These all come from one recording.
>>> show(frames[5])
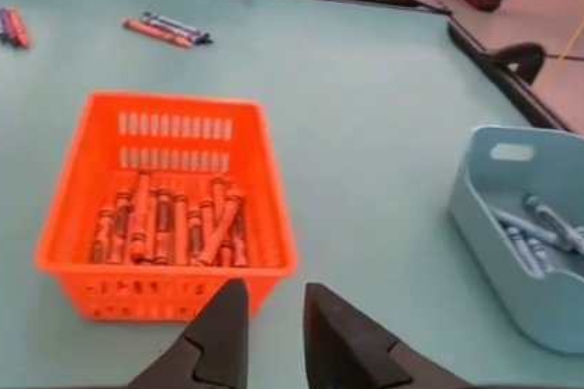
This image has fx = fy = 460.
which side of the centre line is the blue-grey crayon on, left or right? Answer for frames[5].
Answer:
right
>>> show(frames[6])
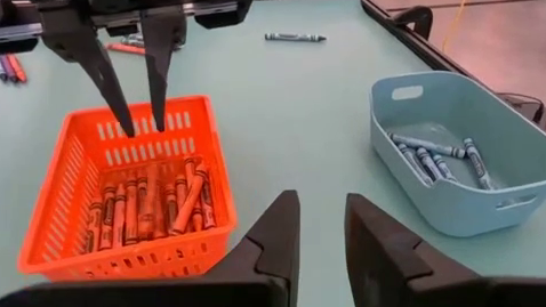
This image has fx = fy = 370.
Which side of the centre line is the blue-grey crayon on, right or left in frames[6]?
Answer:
right
